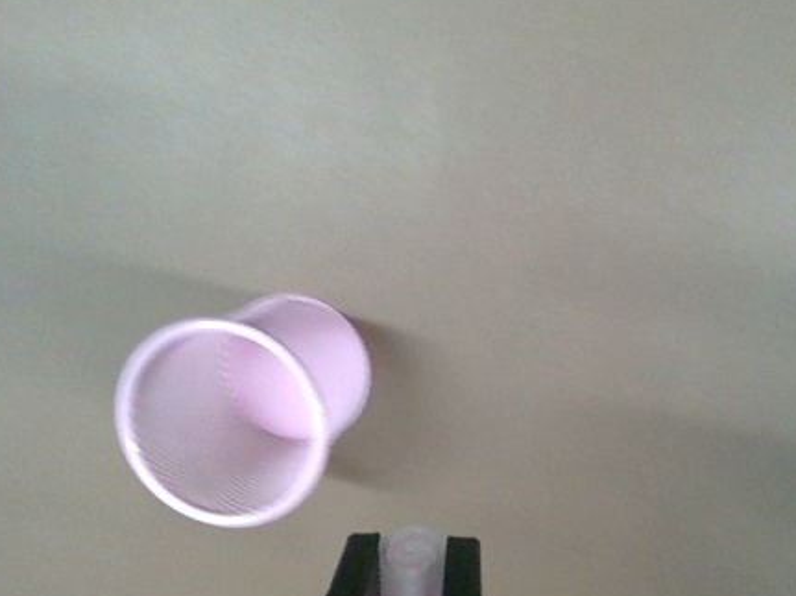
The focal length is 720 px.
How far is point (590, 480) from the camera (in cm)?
38.1
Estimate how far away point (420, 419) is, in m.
0.383
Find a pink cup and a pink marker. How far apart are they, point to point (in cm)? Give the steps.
Pink cup: pixel (235, 406), depth: about 38.0 cm
Pink marker: pixel (410, 550), depth: about 14.9 cm
Gap across the image: about 10.8 cm
Depth gap = 38.0 - 14.9 = 23.1 cm
Straight-line distance = sqrt(gap across the image^2 + depth gap^2) = sqrt(10.8^2 + 23.1^2) = 25.5 cm
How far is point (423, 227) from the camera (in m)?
0.362
